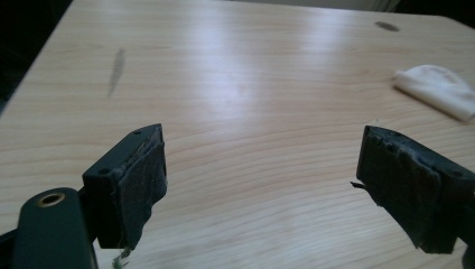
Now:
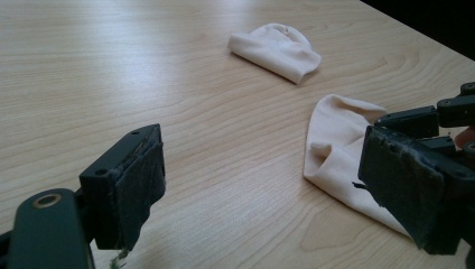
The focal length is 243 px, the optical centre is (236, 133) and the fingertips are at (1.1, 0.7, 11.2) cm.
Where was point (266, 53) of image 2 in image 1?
[433, 91]
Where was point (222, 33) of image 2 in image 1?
[380, 69]
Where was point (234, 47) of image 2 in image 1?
[401, 84]
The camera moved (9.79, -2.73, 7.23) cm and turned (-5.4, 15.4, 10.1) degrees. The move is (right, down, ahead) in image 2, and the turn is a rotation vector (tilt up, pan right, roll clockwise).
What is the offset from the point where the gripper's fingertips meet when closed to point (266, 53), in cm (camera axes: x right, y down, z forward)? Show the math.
Match in image 1: (433, 91)
Lens distortion: small
With the camera's turn undone = (433, 91) rotated by (5.4, -15.4, -10.1) degrees = (335, 51)
Parallax in x = 335 - 266 = 69 px
Pixels from centre = 335 - 236 = 99 px
Depth = (focal length * move right - pixels from centre * move ahead) / parallax = (243 * 9.79 - 99 * 7.23) / 69 = (2378.97 - 715.77) / 69 = 1663.2 / 69 = 24.1 cm
Right of the camera = (x - centre x) * depth / focal length = (266 - 236) * 24.1 / 243 = 3.0 cm
Down from the camera = (y - centre y) * depth / focal length = (53 - 133) * 24.1 / 243 = -7.9 cm
From the fingertips = (right, down, depth) - fingertips = (3.0, -7.9, 24.1) - (1.1, 0.7, 11.2) = (1.9, -8.6, 12.9) cm
Between the fingers? no
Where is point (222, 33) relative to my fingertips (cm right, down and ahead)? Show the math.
Match in image 1: (380, 69)
Lens distortion: small
With the camera's turn undone = (380, 69) rotated by (5.4, -15.4, -10.1) degrees = (292, 35)
Parallax in x = 292 - 222 = 70 px
Pixels from centre = 292 - 236 = 56 px
Depth = (focal length * move right - pixels from centre * move ahead) / parallax = (243 * 9.79 - 56 * 7.23) / 70 = (2378.97 - 404.88) / 70 = 1974.09 / 70 = 28.2 cm
Right of the camera ~ -1.6 cm
Down from the camera ~ -11.8 cm
From the fingertips = (right, down, depth) - fingertips = (-1.6, -11.8, 28.2) - (1.1, 0.7, 11.2) = (-2.7, -12.5, 17.0) cm
Between the fingers? no
